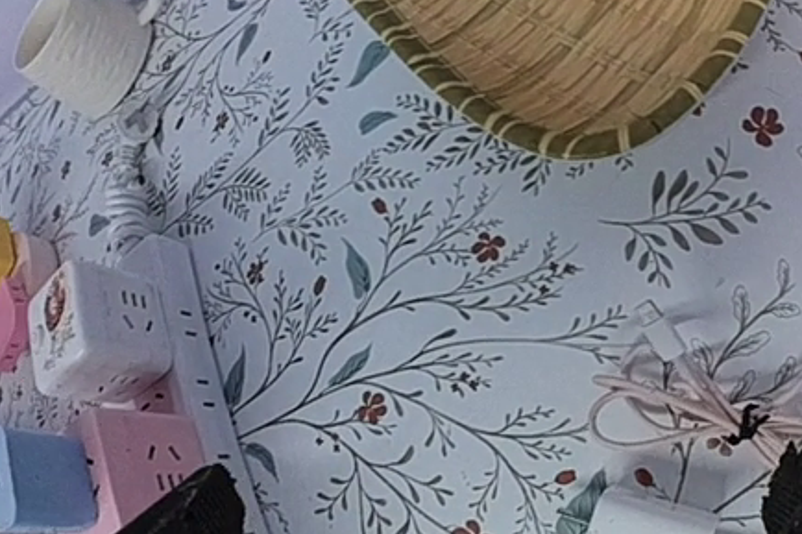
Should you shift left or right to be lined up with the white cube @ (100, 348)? Left.
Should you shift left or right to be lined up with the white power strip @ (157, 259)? Left.
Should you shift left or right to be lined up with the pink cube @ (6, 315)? Left.
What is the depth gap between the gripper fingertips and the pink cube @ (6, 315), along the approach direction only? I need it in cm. 22 centimetres.
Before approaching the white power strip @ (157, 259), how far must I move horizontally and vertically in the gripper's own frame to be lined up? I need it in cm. Left 19 centimetres, then down 9 centimetres.
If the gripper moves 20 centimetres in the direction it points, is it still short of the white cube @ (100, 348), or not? No.
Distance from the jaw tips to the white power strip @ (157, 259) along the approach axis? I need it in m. 0.21 metres.
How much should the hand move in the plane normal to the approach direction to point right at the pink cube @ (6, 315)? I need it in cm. Left 36 centimetres, then down 15 centimetres.
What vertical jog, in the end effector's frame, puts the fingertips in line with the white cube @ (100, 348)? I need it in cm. Down 9 centimetres.
